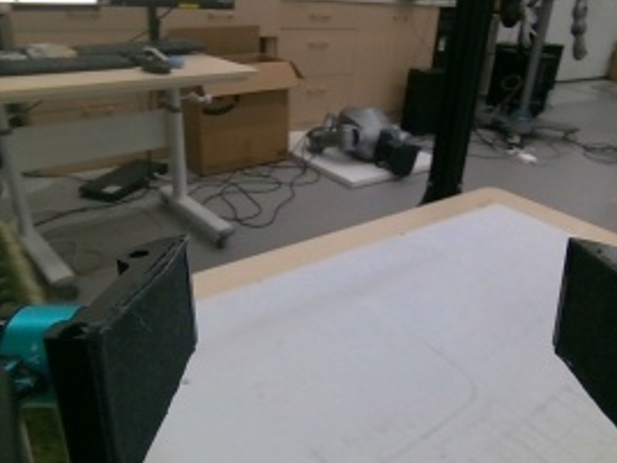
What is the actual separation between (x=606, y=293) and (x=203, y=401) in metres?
0.324

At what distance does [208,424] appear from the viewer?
342mm

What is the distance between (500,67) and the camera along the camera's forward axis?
145.53 inches

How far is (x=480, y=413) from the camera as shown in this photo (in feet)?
1.170

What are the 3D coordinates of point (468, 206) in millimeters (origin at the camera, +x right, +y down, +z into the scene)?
(230, -36, 711)

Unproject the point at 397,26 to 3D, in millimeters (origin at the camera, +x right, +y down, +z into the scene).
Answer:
(574, -1320, 3223)

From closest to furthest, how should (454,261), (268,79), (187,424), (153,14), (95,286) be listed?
(187,424), (454,261), (95,286), (153,14), (268,79)

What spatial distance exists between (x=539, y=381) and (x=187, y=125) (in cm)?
228.5

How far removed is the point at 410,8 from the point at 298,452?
338.3 cm

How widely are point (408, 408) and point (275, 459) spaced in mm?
104

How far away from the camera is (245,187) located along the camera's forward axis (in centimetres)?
240.6

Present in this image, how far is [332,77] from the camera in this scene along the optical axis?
3.096 m

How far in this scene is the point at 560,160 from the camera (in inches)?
118.12

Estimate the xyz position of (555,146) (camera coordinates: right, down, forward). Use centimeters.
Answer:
(164.2, -56.4, 325.3)

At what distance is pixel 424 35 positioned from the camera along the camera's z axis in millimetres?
3384

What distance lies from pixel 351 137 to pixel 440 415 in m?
2.390

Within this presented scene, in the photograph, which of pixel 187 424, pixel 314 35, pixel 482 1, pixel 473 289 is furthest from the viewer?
pixel 314 35

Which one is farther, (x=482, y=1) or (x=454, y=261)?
(x=482, y=1)

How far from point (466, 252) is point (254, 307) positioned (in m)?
0.265

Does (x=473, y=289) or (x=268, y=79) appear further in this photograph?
(x=268, y=79)

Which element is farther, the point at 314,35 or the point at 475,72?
the point at 314,35

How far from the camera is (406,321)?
453 mm

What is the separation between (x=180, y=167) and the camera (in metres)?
2.035
